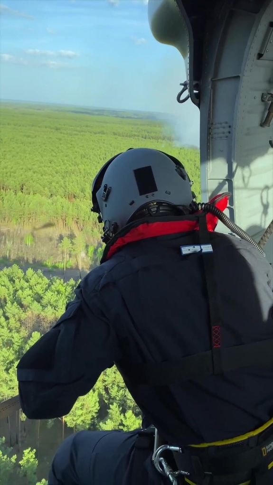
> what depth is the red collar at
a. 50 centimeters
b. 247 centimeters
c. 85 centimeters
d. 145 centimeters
d
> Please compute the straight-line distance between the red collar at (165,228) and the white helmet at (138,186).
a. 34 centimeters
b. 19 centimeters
b
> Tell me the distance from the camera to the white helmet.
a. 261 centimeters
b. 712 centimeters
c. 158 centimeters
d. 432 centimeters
c
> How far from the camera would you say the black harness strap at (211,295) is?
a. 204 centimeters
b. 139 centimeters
b
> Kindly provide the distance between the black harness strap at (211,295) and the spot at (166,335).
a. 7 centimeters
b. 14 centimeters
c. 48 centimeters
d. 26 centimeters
b
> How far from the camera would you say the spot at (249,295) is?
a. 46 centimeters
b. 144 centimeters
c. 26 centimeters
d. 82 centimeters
b
